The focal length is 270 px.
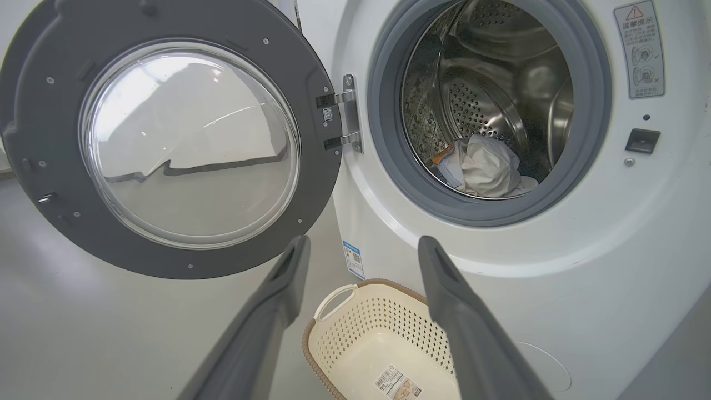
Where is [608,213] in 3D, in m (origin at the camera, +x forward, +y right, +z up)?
(0.273, 0.261, -0.015)

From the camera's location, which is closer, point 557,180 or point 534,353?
point 557,180

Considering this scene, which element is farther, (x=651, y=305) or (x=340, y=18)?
(x=340, y=18)

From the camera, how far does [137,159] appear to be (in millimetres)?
341

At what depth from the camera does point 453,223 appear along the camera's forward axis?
0.441 metres

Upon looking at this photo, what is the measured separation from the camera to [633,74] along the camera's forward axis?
21.8 centimetres

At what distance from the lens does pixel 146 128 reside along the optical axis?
1.098 ft

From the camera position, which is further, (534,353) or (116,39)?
(534,353)

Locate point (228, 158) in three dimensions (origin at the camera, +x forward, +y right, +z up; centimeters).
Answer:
(39.2, -18.3, 5.8)

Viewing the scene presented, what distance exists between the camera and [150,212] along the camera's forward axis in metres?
0.375

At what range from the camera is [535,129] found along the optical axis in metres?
0.559

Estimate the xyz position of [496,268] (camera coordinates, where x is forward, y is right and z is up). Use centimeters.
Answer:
(40.1, 21.0, -10.5)

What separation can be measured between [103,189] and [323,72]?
341 millimetres

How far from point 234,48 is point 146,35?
9.8 centimetres

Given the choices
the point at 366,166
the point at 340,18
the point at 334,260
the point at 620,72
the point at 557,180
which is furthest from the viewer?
the point at 334,260

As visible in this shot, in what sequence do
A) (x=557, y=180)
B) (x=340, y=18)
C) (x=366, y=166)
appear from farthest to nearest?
(x=366, y=166)
(x=340, y=18)
(x=557, y=180)

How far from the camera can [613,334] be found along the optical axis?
298mm

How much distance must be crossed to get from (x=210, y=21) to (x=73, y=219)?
1.009ft

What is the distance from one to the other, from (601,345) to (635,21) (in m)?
0.346

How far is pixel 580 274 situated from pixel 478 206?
14.8 cm

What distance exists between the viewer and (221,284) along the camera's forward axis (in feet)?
2.518

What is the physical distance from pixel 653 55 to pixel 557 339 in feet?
1.121

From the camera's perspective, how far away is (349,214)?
1.984ft
